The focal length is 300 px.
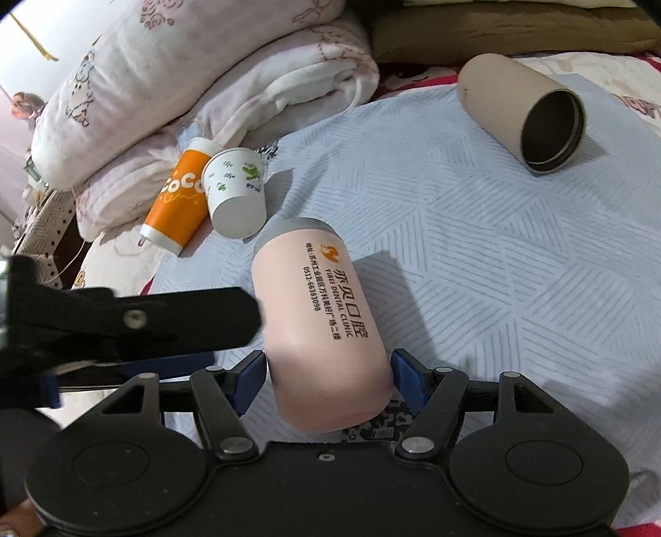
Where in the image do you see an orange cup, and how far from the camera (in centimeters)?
(178, 202), 31.0 centimeters

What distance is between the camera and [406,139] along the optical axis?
0.27 meters

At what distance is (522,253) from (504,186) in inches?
2.48

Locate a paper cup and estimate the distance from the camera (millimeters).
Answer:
(235, 190), 256 millimeters

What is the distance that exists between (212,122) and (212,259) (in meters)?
0.21

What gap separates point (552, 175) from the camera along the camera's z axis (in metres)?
0.18

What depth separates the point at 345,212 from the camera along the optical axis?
25.1cm

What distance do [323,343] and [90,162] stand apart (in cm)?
52.6

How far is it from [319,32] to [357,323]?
1.259 ft

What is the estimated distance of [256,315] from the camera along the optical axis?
0.303 ft

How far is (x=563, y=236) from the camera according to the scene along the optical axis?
0.16 meters

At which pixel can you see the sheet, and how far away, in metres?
[495,268], 0.171 metres

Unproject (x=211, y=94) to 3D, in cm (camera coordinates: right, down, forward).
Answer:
(-15.6, -26.3, 34.0)

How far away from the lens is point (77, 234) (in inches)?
34.90

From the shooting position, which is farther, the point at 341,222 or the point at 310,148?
the point at 310,148

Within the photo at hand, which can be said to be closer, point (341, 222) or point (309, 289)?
point (309, 289)

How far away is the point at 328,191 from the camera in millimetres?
277

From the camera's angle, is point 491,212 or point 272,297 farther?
point 491,212

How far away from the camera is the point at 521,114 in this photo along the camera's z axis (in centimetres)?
14.7

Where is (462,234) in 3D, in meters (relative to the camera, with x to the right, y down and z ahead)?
(0.093, -0.036, 0.193)
